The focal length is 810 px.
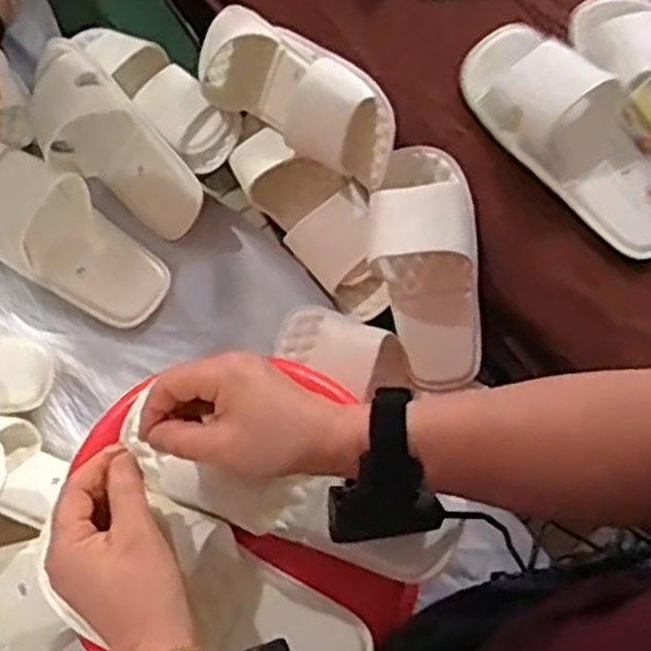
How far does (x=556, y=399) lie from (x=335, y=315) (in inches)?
16.82

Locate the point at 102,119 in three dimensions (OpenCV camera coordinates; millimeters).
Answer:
(-245, -226, 886)

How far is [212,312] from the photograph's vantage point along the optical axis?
87.3 cm

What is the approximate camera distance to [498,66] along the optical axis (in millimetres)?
833

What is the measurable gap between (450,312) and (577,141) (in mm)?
210

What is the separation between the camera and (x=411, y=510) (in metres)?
0.509

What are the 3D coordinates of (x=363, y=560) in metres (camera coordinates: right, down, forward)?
(0.025, 0.155, 0.536)

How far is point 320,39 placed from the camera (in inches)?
33.96

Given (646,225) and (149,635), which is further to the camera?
(646,225)

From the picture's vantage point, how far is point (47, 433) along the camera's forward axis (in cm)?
80.8

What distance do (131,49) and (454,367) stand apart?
1.708 feet

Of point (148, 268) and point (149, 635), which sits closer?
point (149, 635)

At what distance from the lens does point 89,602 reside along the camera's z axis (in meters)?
0.442

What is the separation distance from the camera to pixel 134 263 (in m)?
0.877

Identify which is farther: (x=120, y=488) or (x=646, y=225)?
(x=646, y=225)

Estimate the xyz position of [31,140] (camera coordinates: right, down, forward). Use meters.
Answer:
(-0.337, -0.212, 0.925)

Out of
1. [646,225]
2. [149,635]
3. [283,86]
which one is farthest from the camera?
[283,86]

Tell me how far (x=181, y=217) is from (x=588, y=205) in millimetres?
423

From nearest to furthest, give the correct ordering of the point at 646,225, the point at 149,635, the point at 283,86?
the point at 149,635
the point at 646,225
the point at 283,86

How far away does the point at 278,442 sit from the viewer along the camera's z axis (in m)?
0.463

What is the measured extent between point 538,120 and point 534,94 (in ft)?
0.094

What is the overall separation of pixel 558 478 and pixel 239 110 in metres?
0.619

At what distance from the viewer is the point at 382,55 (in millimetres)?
843
